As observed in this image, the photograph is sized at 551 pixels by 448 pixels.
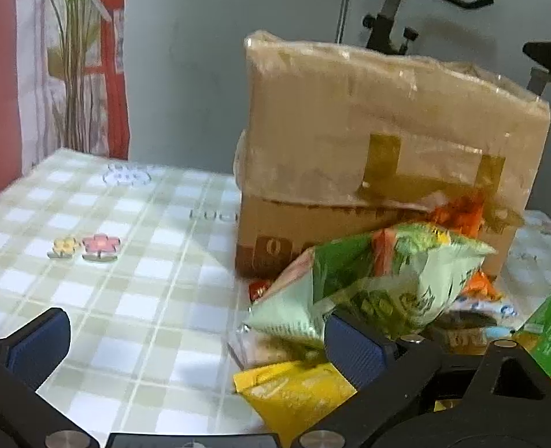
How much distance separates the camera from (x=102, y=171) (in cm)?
59.7

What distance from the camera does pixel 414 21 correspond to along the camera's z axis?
1.495 m

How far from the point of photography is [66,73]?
0.660m

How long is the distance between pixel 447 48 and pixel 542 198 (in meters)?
0.635

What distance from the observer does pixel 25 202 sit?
48.7 centimetres

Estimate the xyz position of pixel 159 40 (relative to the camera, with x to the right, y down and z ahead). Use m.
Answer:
(-0.331, -0.553, 1.187)

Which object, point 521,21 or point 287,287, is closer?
point 287,287

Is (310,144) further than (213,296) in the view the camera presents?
No

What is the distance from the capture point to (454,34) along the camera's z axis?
4.591 ft

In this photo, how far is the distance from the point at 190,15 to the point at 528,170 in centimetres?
116.4

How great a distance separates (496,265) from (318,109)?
0.825 feet

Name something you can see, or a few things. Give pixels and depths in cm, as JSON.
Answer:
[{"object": "lined cardboard box", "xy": [388, 145], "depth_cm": 35.3}, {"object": "checked table", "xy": [110, 282], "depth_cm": 38.6}, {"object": "exercise bike", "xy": [392, 2], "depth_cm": 127.9}, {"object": "pale green bag", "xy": [370, 282], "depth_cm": 24.9}, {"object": "yellow bag", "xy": [289, 393], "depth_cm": 24.8}]

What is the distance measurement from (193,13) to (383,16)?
63.3cm

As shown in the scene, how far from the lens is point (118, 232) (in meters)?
0.465

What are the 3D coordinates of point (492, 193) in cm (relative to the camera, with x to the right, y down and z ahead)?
(20.8, -2.7, 37.4)

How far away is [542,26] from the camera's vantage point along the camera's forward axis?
3.734 feet

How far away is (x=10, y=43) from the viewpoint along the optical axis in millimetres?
488

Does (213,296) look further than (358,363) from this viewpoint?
Yes
